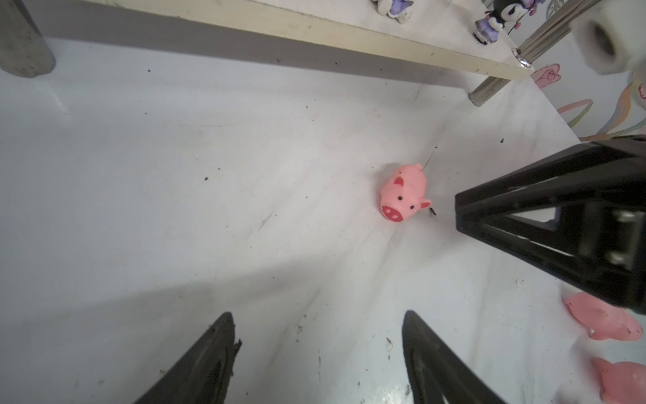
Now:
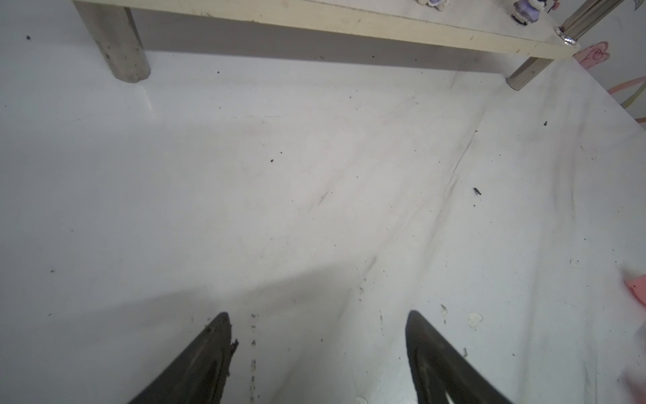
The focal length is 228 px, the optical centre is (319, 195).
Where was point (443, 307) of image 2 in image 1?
[389, 341]
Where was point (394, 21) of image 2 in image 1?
[349, 31]
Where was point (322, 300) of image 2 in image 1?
[253, 344]
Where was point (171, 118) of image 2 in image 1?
[78, 124]
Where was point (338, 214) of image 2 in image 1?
[280, 241]
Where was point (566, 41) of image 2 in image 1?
[522, 64]
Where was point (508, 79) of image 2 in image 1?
[470, 94]
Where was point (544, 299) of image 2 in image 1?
[489, 323]
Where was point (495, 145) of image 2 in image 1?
[453, 162]
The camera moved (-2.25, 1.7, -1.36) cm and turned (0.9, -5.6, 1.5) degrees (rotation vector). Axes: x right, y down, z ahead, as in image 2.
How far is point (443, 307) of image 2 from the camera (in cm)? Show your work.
Same point in image 1: (389, 341)
Lens distortion: small, but non-square pixels can throw off triangulation
Depth by eye ≈ 15.0 cm
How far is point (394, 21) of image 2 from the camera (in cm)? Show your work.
Same point in image 1: (349, 31)
Lens distortion: small, but non-square pixels can throw off triangulation
Depth by eye ≈ 16.5 cm
